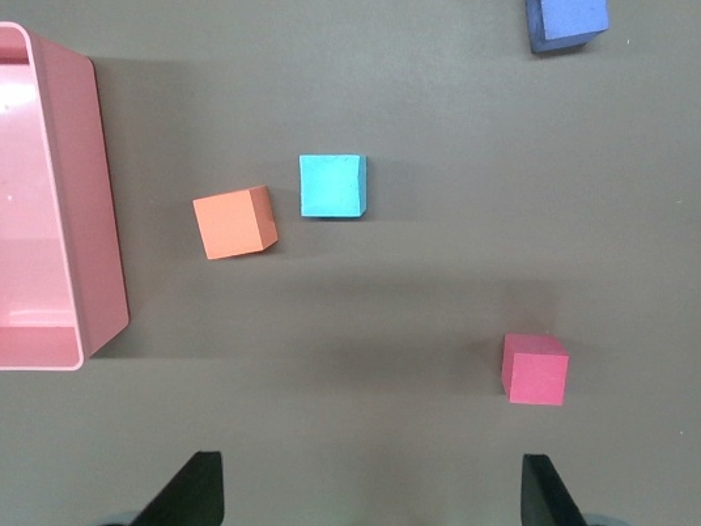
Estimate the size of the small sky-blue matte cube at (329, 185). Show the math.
Physical size ≈ 6.3 cm
Edge pixels: (301, 185), (365, 185)
Apparent size = 365 - 301 = 64 px
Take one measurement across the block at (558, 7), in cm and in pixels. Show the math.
Physical size ≈ 7.2 cm
Edge pixels: (528, 13), (605, 0)
Apparent size = √((605 - 528)² + (13 - 0)²) = 78 px
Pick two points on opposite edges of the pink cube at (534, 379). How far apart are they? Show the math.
Physical size ≈ 7.6 cm
Edge pixels: (533, 404), (537, 336)
Apparent size = √((537 - 533)² + (404 - 336)²) = 68 px
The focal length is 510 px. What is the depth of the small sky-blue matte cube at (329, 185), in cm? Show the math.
Distance = focal length × physical size / apparent size = 510 × 6.3 / 64 = 50.2 cm
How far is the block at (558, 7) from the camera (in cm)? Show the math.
Distance = focal length × physical size / apparent size = 510 × 7.2 / 78 = 47.1 cm
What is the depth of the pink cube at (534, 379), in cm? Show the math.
Distance = focal length × physical size / apparent size = 510 × 7.6 / 68 = 57.0 cm
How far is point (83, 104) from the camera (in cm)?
50.6
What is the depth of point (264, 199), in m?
0.548
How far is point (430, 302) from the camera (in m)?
0.589
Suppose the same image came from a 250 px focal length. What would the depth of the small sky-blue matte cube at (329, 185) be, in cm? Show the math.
Distance = focal length × physical size / apparent size = 250 × 6.3 / 64 = 24.6 cm
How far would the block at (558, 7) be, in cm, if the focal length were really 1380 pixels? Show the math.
Distance = focal length × physical size / apparent size = 1380 × 7.2 / 78 = 127.4 cm
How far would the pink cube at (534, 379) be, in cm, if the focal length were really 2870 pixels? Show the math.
Distance = focal length × physical size / apparent size = 2870 × 7.6 / 68 = 320.8 cm
